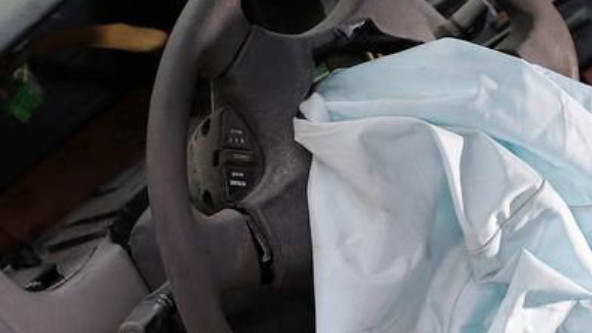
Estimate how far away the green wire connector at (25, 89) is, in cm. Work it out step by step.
Endpoints: (22, 63), (22, 123)
True size ~ 7.3 cm
Size in the image = 123 - 63 = 60 px
Focal length ~ 1150 px
Depth = focal length * true size / size in the image = 1150 * 7.3 / 60 = 139.9 cm
